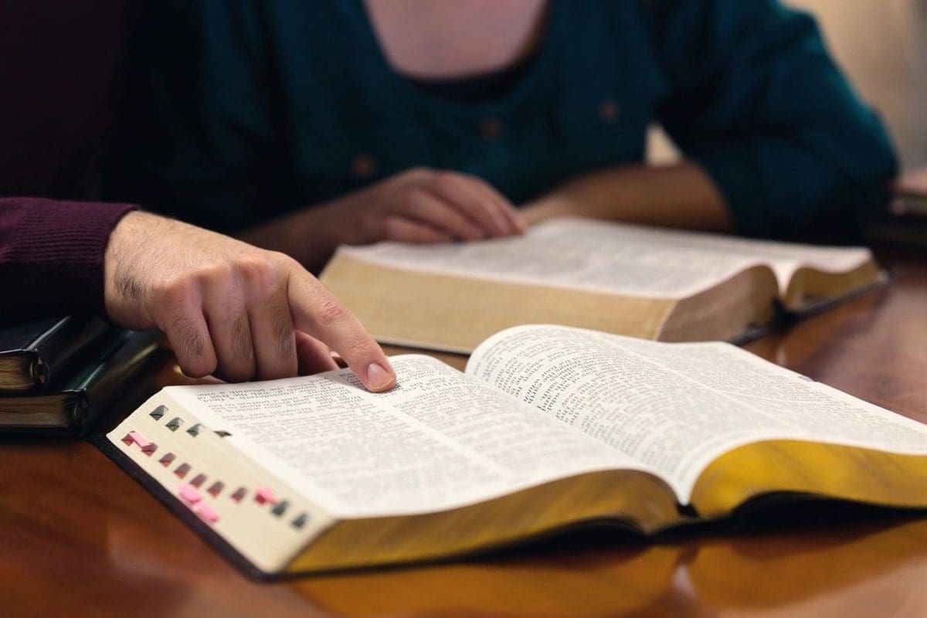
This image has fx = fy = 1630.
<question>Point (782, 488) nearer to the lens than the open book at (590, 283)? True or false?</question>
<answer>True</answer>
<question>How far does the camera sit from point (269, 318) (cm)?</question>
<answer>78.2 cm</answer>
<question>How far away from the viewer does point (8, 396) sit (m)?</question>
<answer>0.757 m</answer>
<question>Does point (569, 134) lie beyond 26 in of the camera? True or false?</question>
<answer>True</answer>
